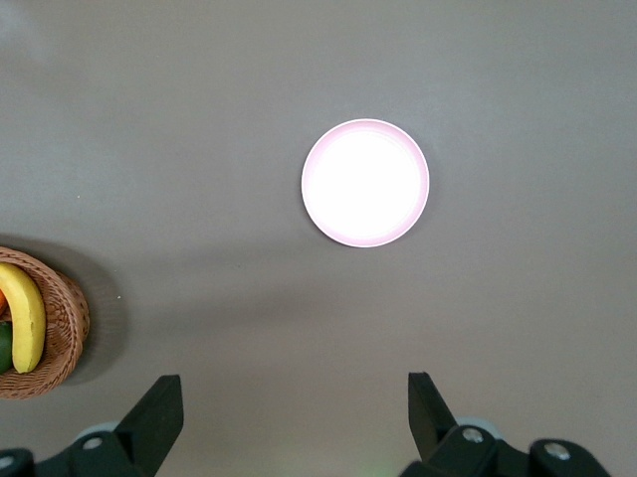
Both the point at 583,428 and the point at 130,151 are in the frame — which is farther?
the point at 583,428

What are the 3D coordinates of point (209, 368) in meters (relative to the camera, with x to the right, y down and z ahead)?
(-0.194, 0.223, 0.668)

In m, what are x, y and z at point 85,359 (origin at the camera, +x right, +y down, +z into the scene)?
(-0.415, 0.210, 0.671)

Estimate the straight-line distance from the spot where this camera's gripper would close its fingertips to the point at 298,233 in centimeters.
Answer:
47.5

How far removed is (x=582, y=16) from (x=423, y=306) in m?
0.509

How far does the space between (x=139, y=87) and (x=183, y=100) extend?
0.073m

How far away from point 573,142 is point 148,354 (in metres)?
0.787

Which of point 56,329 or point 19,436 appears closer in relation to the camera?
point 56,329

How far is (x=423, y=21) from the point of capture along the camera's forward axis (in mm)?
585

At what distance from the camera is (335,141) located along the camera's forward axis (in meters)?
0.599

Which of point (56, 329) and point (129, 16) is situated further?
point (56, 329)

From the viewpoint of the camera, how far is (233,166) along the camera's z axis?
62.1 centimetres

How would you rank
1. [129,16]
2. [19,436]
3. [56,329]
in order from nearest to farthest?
[129,16] → [56,329] → [19,436]

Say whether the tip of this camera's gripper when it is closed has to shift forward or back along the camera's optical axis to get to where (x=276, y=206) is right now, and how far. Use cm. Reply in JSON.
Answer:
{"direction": "forward", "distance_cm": 46.4}

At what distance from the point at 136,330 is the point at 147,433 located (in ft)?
2.005

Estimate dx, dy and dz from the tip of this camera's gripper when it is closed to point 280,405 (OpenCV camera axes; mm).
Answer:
(-61, 232, 511)

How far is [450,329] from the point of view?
649 mm

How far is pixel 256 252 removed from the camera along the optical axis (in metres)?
0.639

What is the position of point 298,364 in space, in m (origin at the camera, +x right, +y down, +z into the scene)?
(-0.039, 0.214, 0.664)

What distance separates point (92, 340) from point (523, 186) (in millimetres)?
771

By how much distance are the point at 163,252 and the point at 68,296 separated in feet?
0.498

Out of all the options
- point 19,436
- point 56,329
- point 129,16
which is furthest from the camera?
point 19,436

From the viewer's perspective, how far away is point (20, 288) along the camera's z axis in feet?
1.972

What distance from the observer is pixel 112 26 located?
0.596 m

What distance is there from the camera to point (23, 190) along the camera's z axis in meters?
0.633

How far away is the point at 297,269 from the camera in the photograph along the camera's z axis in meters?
0.641

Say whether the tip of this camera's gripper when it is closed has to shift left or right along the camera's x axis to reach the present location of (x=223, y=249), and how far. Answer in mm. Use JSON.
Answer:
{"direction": "left", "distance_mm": 151}
